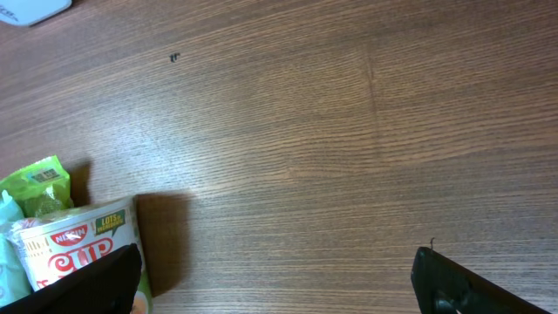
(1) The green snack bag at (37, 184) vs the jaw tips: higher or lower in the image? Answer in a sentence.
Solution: The green snack bag at (37, 184) is higher in the image.
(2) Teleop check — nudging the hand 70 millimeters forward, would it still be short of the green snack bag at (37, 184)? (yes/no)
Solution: yes
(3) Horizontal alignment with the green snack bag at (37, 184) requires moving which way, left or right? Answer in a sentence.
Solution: The lateral correction needed for the green snack bag at (37, 184) is to the left.
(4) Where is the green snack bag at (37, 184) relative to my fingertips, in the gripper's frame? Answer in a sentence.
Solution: In the end effector's own frame, reaching the green snack bag at (37, 184) takes a move of 242 millimeters left, 72 millimeters down and 172 millimeters forward.
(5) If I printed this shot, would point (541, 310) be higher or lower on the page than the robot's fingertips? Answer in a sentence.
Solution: In the shot, point (541, 310) appears lower than the robot's fingertips.
